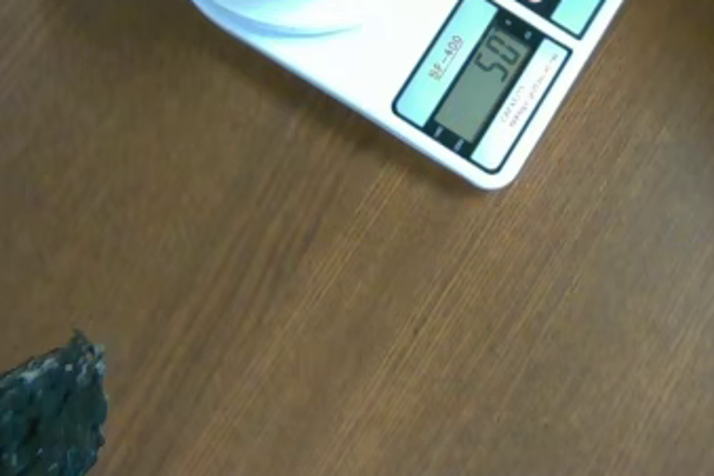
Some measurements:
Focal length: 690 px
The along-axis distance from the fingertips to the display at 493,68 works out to 219 millimetres.
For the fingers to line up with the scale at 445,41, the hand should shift 7 millimetres to the right.
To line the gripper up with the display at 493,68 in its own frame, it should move 28 millimetres to the right and 29 millimetres down.
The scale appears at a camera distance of 305 millimetres.
